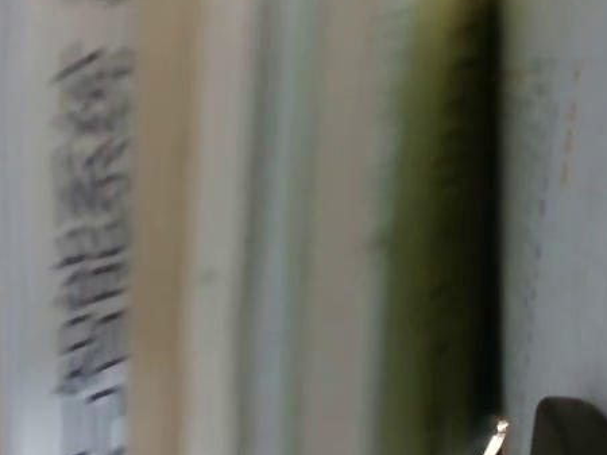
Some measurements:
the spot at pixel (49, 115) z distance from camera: 7.4 in.
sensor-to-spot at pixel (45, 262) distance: 7.6 in.
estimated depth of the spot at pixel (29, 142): 7.4 in.
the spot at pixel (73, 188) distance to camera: 7.6 in.
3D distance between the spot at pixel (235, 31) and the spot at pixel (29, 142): 2.1 in.
